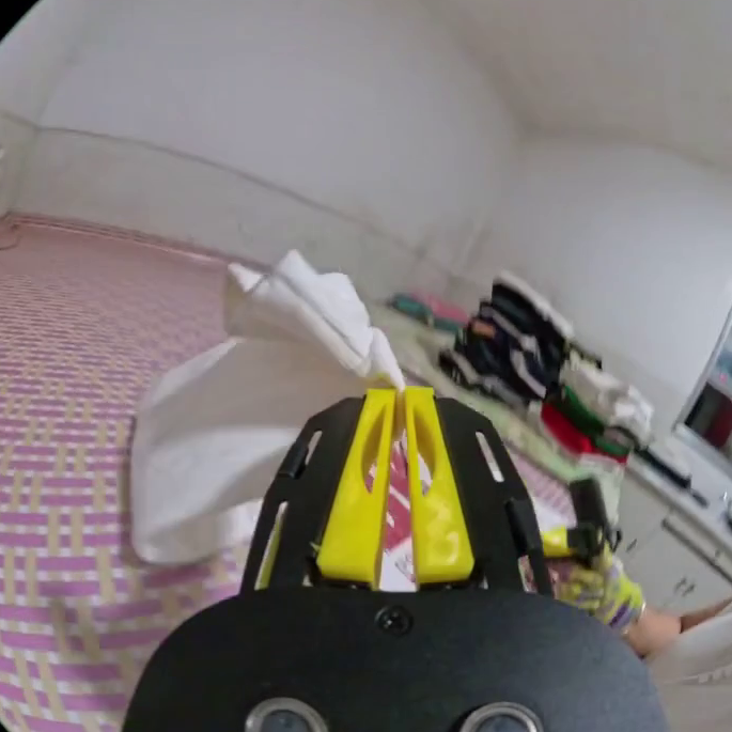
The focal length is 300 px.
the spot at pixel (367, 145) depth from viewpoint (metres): 1.6
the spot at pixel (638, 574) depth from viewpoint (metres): 1.0
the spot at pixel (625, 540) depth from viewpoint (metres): 1.1
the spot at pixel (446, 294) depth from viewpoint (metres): 2.5
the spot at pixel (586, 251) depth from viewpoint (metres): 1.7
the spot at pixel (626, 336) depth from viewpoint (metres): 1.4
